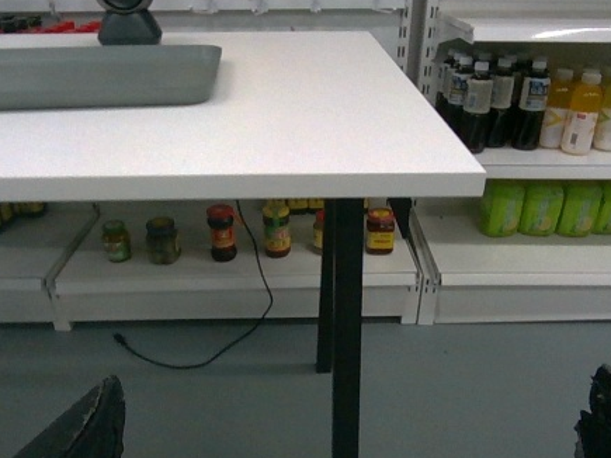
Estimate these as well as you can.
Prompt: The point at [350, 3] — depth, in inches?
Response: About 58.3 in.

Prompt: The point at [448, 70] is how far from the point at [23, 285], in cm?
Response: About 119.8 cm.

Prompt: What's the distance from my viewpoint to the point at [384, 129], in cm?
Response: About 56.0 cm.

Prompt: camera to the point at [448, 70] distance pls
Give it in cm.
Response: About 145.3 cm.

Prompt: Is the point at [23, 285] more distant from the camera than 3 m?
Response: No.

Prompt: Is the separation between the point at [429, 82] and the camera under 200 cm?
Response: Yes.

